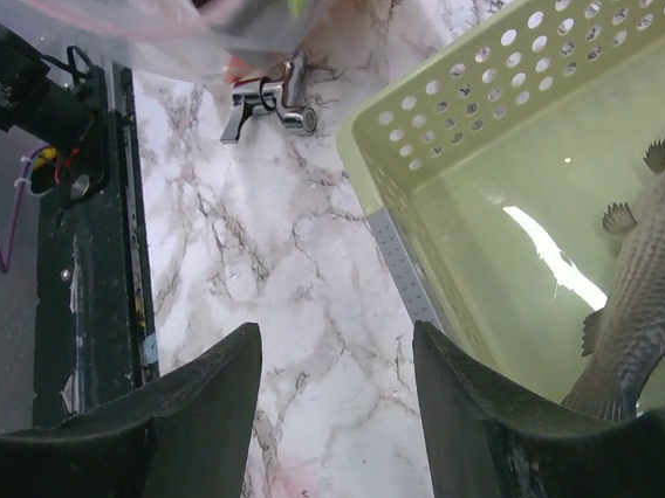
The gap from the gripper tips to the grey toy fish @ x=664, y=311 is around 13.5 centimetres.
